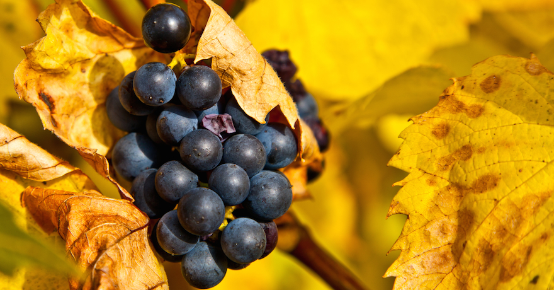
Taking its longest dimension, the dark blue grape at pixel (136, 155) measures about 1.5 cm.
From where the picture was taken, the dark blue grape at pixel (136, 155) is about 15.8 cm away.
